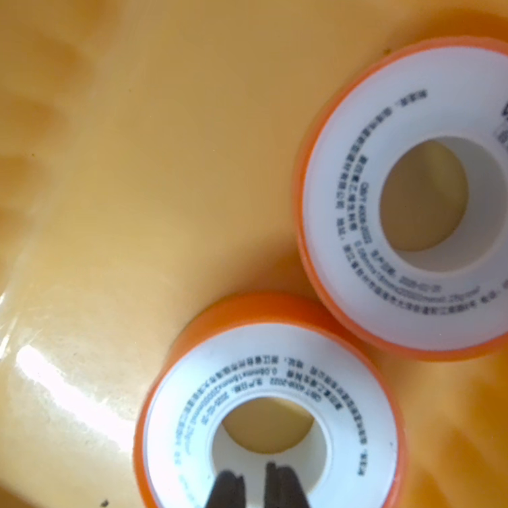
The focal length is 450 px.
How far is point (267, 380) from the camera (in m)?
0.117
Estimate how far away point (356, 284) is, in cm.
11.4
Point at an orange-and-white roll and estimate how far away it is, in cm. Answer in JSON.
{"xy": [263, 345], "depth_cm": 11.6}
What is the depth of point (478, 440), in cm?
12.1
